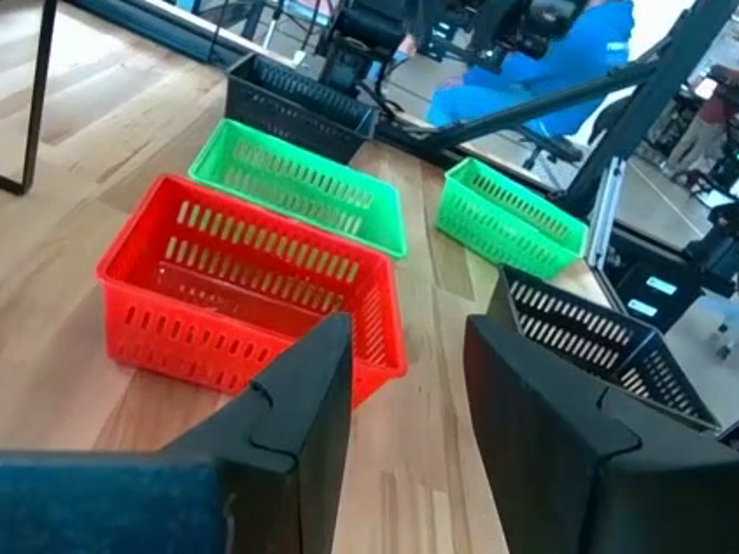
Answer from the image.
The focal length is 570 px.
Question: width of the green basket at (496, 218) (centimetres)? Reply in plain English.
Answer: In reality, the green basket at (496, 218) is 14.1 cm wide.

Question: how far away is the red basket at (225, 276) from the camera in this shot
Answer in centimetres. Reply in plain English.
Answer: The distance between the lens and the red basket at (225, 276) is 37.2 cm.

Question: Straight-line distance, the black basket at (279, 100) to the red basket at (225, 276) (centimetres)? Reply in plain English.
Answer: As the crow flies, the black basket at (279, 100) to the red basket at (225, 276) is 25.6 cm.

